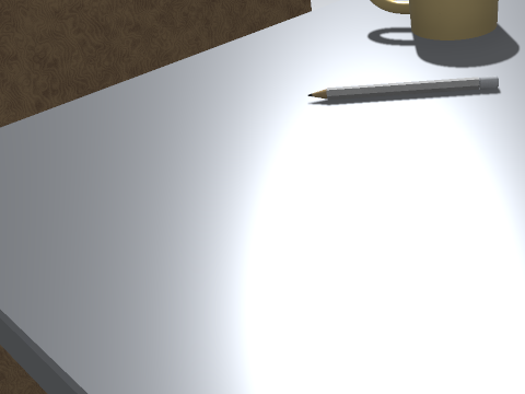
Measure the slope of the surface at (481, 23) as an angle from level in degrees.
88 degrees

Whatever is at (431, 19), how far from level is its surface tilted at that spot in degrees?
88 degrees

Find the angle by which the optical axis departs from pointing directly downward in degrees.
61 degrees

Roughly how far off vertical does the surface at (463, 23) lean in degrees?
2 degrees

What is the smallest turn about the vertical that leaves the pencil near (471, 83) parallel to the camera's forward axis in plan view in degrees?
78 degrees

